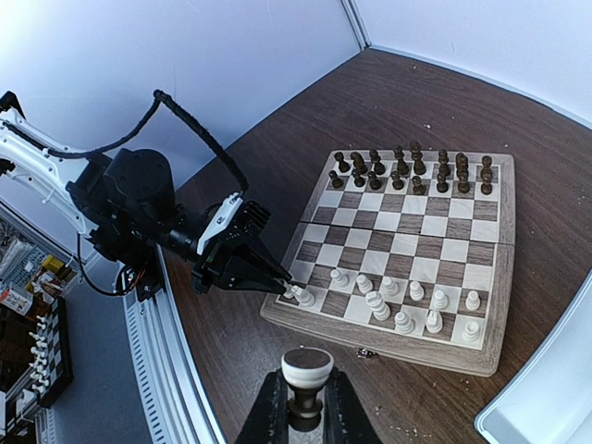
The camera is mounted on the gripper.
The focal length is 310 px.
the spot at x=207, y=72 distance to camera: 65.2 cm.
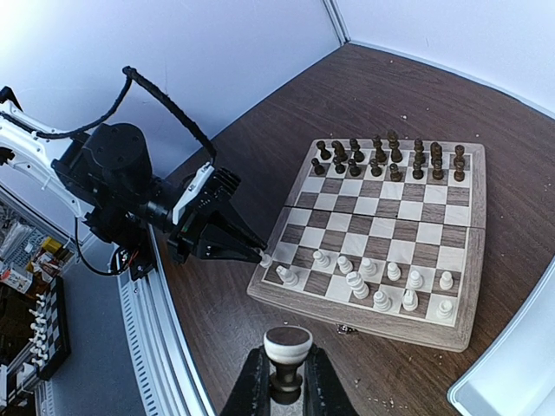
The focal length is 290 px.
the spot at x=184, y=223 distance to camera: 30.3 cm.
